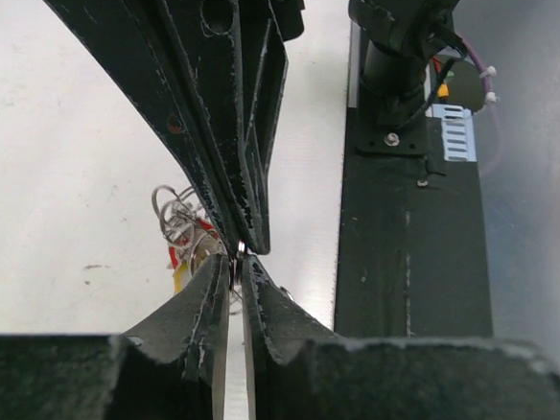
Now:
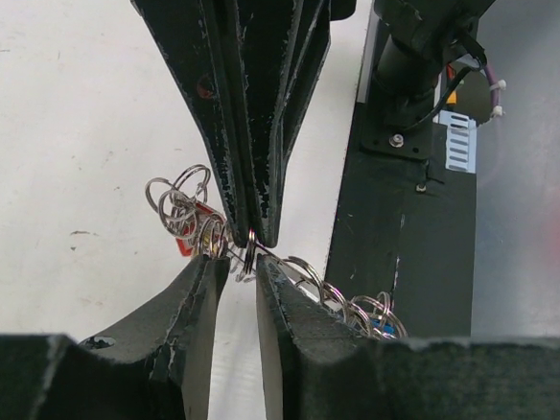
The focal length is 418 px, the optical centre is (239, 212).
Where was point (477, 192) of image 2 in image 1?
[480, 180]
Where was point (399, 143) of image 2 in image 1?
[394, 141]
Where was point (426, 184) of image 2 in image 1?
[427, 178]
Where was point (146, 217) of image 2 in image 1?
[153, 245]
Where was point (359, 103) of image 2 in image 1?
[350, 108]
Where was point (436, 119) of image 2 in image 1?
[429, 113]
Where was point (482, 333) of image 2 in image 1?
[505, 322]
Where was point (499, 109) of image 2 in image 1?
[491, 95]
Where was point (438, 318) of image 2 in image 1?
[457, 312]
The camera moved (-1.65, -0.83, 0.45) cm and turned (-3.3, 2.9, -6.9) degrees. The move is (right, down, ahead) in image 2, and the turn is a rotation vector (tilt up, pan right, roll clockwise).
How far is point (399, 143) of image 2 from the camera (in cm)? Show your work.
In image 1: (394, 141)
Lens distortion: small
Corrected for the turn = (394, 141) rotated by (3.3, -2.9, 6.9) degrees = (381, 135)
Parallax in x = 381 − 399 = -18 px
Pixels from centre = 381 − 239 = 142 px
Depth = (focal length × move right − pixels from centre × move ahead) ÷ parallax = (418 × (-1.65) − 142 × 0.45) ÷ (-18) = (-689.7 − 63.9) ÷ (-18) = -753.6 ÷ (-18) = 41.9 cm
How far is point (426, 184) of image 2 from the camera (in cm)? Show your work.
In image 1: (427, 178)
Lens distortion: small
Corrected for the turn = (427, 178) rotated by (3.3, -2.9, 6.9) degrees = (407, 176)
Parallax in x = 407 − 426 = -19 px
Pixels from centre = 407 − 239 = 168 px
Depth = (focal length × move right − pixels from centre × move ahead) ÷ parallax = (418 × (-1.65) − 168 × 0.45) ÷ (-19) = (-689.7 − 75.6) ÷ (-19) = -765.3 ÷ (-19) = 40.3 cm
